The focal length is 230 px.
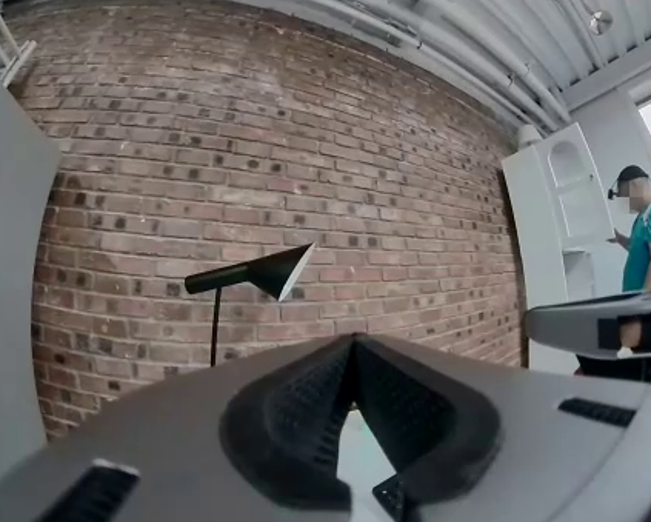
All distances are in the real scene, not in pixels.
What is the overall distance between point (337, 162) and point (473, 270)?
2.807ft

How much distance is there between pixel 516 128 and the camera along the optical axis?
5.227 ft

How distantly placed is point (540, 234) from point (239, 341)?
158.7 cm

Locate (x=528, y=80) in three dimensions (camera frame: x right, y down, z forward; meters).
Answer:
(1.487, -1.282, 1.010)

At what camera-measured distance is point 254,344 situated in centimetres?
67.7

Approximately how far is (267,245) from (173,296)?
0.309m

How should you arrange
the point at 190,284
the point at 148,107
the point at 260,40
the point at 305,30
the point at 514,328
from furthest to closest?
the point at 514,328 → the point at 305,30 → the point at 260,40 → the point at 148,107 → the point at 190,284

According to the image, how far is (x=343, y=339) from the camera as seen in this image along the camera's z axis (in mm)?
109

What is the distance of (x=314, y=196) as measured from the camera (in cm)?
78.6

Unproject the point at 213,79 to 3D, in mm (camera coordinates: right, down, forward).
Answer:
(-442, -657, 673)

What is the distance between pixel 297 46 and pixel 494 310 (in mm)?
1691

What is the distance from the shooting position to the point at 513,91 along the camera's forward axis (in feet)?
3.747

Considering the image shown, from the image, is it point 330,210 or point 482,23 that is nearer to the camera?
point 330,210

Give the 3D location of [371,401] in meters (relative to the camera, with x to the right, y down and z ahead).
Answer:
(0.019, 0.063, 0.097)

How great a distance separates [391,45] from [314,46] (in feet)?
1.996

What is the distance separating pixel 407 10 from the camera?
2.462 ft

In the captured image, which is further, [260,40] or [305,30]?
[305,30]

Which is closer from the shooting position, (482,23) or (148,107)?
(148,107)

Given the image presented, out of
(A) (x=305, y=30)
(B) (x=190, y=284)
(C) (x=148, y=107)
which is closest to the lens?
(B) (x=190, y=284)

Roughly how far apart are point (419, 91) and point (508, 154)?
988 millimetres

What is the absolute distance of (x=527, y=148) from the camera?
3.386ft

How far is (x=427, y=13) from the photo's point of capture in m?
0.775

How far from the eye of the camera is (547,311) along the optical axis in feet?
0.392
